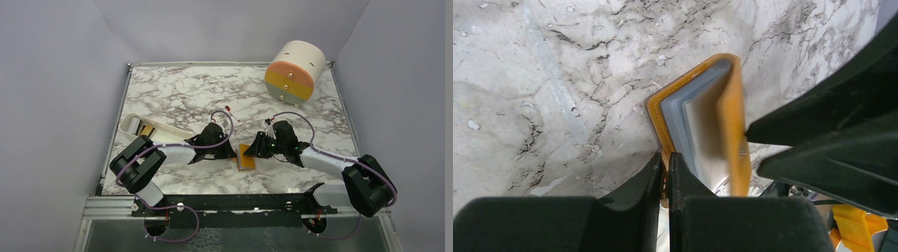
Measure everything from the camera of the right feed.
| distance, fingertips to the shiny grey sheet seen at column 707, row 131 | 3 centimetres. |
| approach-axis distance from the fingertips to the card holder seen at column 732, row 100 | 2 centimetres. |
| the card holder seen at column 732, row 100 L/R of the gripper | Right. |
